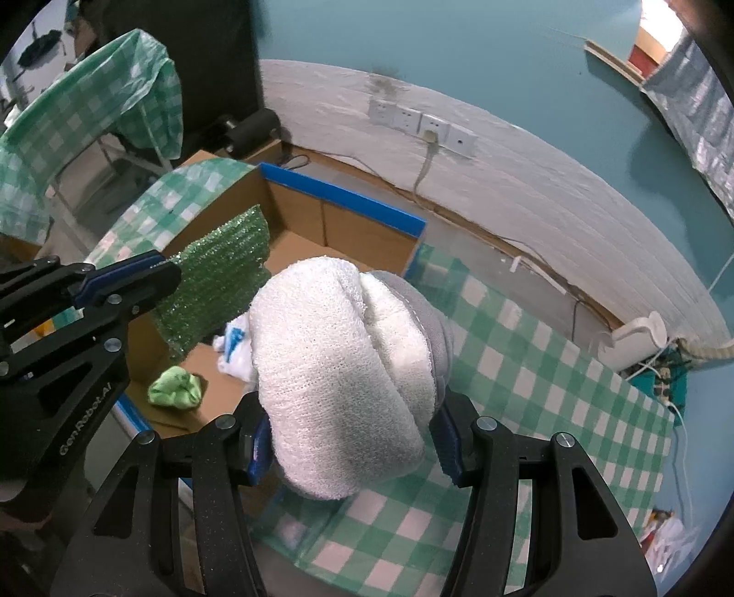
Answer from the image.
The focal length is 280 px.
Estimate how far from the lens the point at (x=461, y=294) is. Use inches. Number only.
13.0
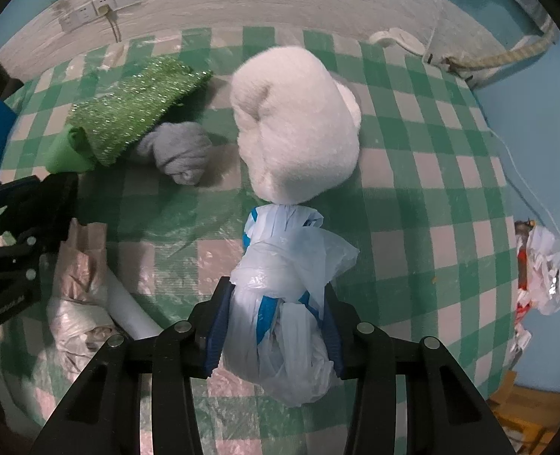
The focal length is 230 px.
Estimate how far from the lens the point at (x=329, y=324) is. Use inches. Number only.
3.4
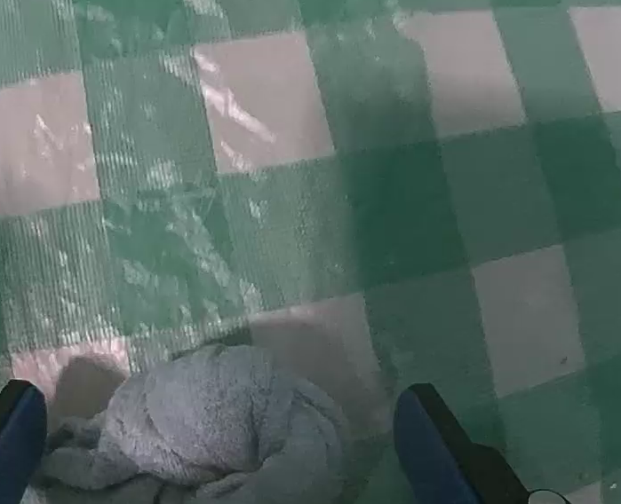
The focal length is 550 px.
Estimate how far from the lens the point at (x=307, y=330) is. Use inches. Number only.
5.1
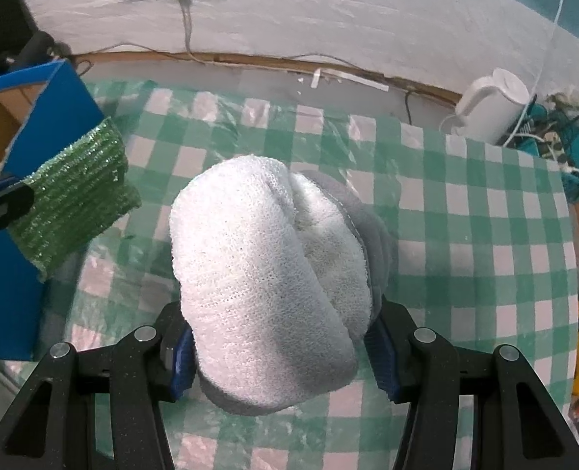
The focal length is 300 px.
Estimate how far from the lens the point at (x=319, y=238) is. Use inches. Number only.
3.1
